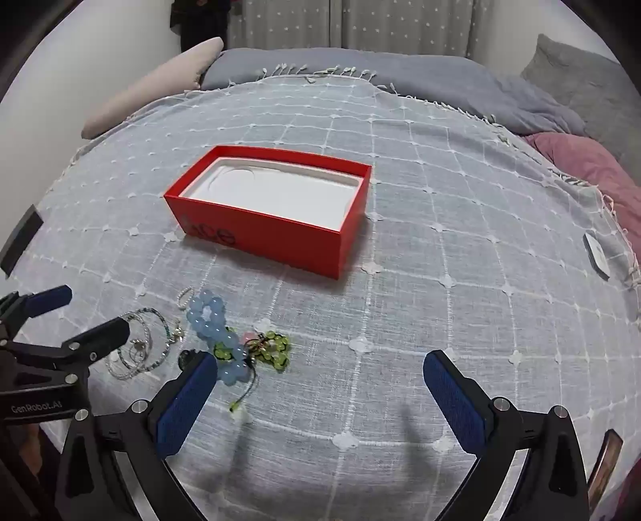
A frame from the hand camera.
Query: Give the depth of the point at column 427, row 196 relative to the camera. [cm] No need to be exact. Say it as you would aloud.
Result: twenty-seven centimetres
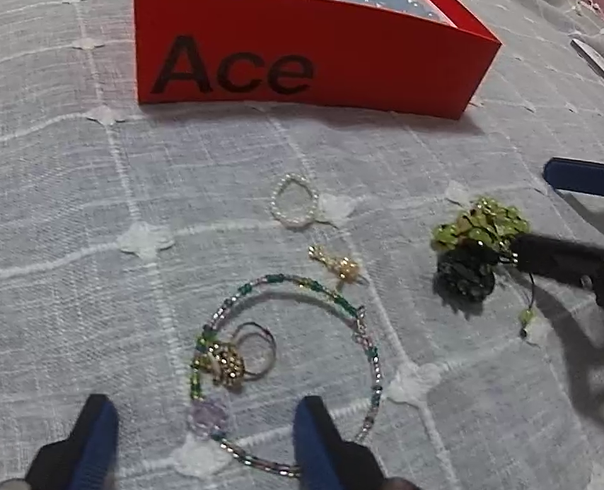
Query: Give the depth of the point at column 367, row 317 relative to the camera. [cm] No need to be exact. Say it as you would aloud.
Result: fourteen centimetres
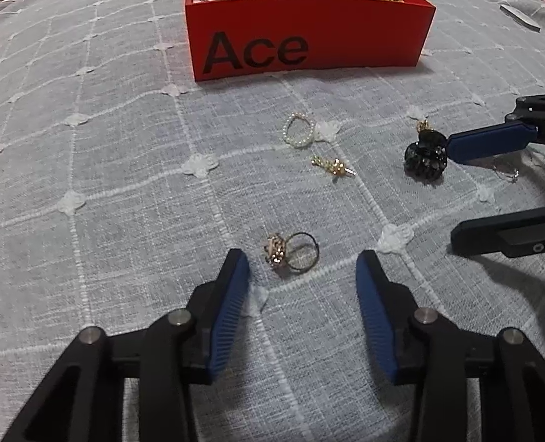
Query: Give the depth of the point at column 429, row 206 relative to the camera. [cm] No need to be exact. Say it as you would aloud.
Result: fourteen centimetres
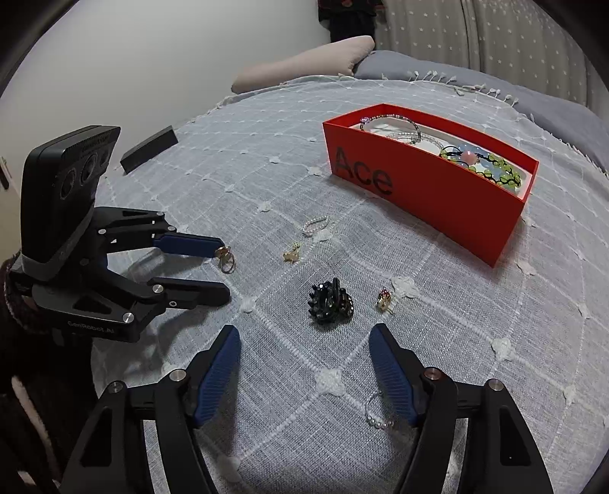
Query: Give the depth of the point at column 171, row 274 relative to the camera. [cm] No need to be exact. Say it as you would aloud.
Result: eighteen centimetres
